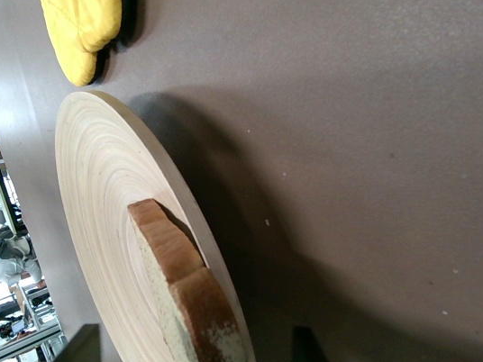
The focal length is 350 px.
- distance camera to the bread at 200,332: 0.127 m.
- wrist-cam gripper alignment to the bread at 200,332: 0.003 m right, 0.018 m up.
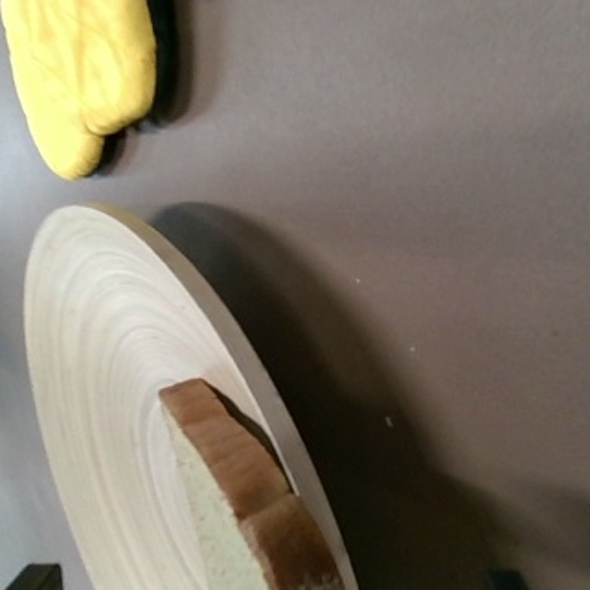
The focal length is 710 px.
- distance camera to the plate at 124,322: 0.332 m.
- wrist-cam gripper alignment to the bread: 0.002 m left, 0.006 m down.
